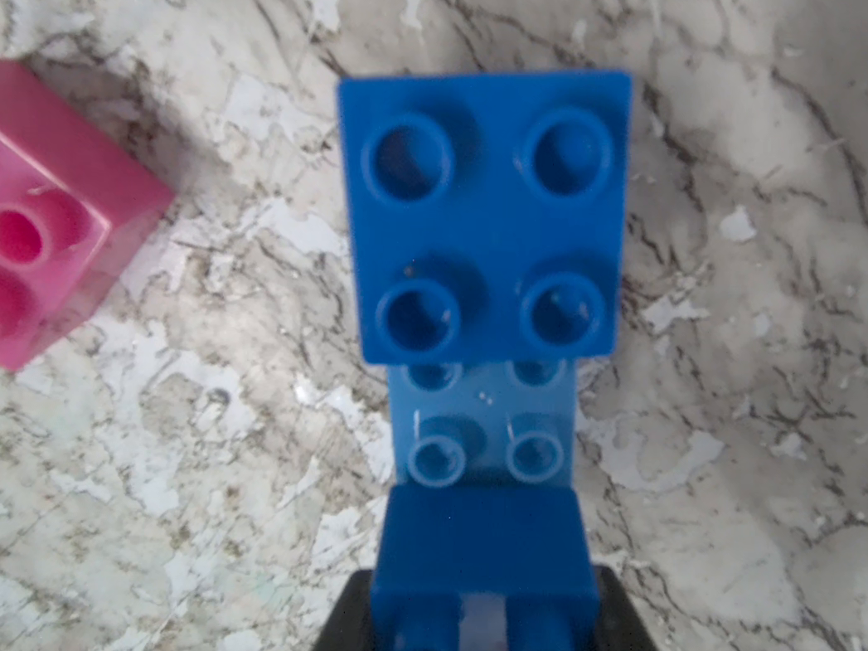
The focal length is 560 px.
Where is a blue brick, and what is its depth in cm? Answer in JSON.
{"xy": [482, 596], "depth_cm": 7.3}
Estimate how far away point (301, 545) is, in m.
0.126
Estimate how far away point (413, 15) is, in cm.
9.1
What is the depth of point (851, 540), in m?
0.131
